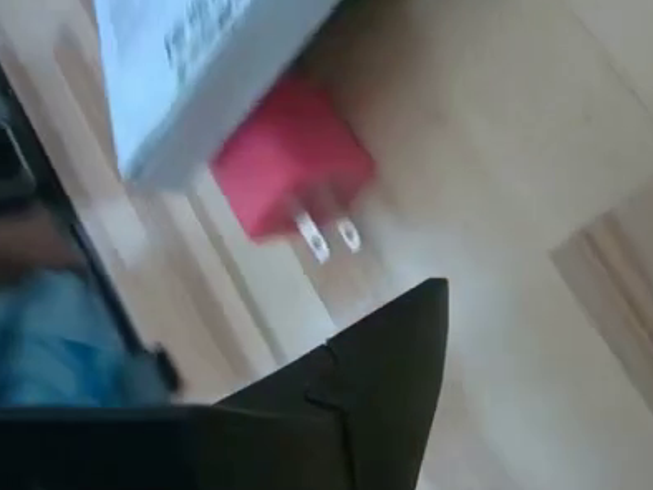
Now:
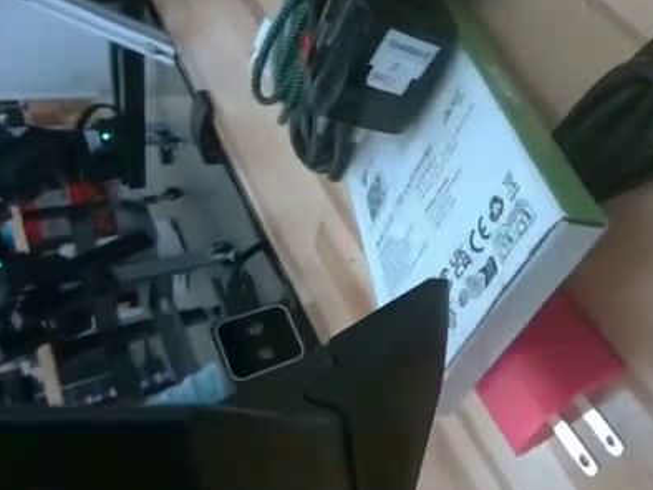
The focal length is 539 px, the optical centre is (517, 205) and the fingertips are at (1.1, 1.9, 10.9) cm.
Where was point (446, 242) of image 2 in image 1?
out of view
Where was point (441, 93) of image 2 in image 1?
out of view
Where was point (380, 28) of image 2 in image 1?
out of view
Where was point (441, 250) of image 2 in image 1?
[180, 2]
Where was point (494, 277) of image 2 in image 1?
[227, 22]
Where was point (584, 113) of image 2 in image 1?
out of view
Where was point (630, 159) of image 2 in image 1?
out of view
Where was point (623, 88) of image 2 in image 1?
out of view
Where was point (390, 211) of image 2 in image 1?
out of view
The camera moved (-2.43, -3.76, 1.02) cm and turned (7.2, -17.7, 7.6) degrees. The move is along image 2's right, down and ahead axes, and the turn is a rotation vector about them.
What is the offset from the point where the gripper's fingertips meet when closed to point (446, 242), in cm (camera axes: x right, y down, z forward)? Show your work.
Match in image 1: out of view, so can't triangulate
Depth ≈ 15.2 cm
Right of the camera = (x - centre x) * depth / focal length = (446 - 517) * 15.2 / 539 = -2.0 cm
Down from the camera = (y - centre y) * depth / focal length = (242 - 205) * 15.2 / 539 = 1.0 cm
From the fingertips = (right, down, depth) - fingertips = (-2.0, 1.0, 15.2) - (1.1, 1.9, 10.9) = (-3.1, -0.9, 4.3) cm
Would closing now pinch that exact spot? no
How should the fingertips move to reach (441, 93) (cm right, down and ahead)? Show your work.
Match in image 1: out of view, so can't triangulate
Depth ≈ 16.4 cm
Right of the camera = (x - centre x) * depth / focal length = (441 - 517) * 16.4 / 539 = -2.3 cm
Down from the camera = (y - centre y) * depth / focal length = (93 - 205) * 16.4 / 539 = -3.4 cm
From the fingertips = (right, down, depth) - fingertips = (-2.3, -3.4, 16.4) - (1.1, 1.9, 10.9) = (-3.4, -5.3, 5.5) cm
Would closing now pinch that exact spot? no
